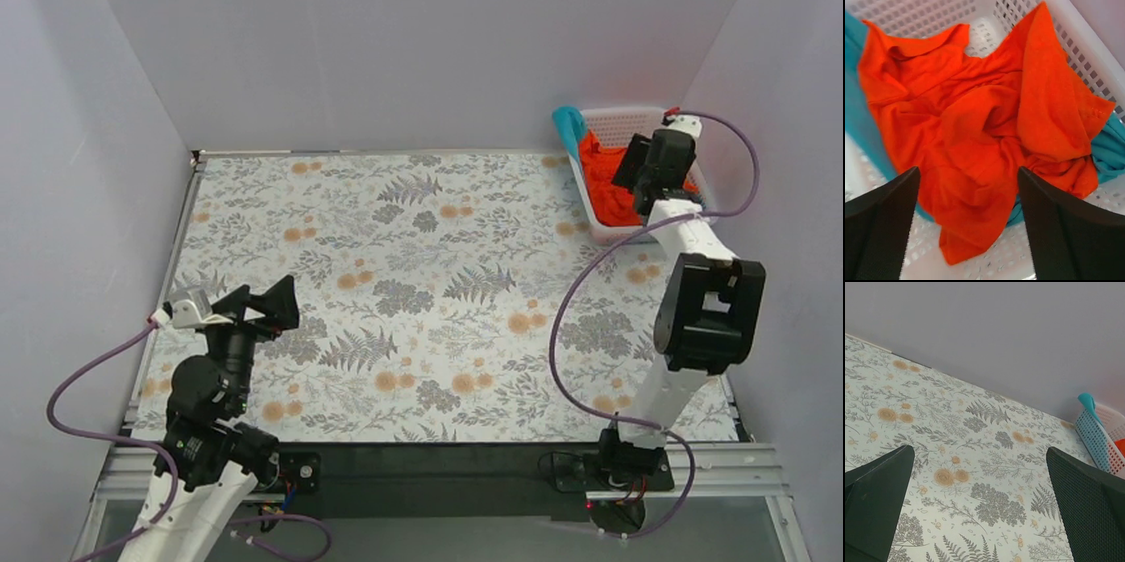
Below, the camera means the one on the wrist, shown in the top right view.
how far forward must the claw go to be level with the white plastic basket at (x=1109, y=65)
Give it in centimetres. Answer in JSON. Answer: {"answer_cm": 11.2}
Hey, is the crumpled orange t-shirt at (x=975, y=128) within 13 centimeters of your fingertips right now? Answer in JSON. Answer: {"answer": true}
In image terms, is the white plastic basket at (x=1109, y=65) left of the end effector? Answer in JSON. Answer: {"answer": false}
